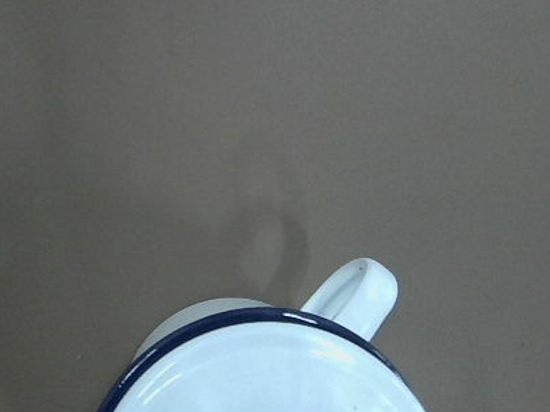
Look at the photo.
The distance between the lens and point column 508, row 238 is 314 mm.
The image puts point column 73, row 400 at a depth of 278 mm.
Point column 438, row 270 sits 308 mm from the camera.
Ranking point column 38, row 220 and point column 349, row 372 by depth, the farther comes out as point column 38, row 220.
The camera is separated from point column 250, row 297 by 293 mm.
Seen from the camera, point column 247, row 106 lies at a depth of 296 mm.
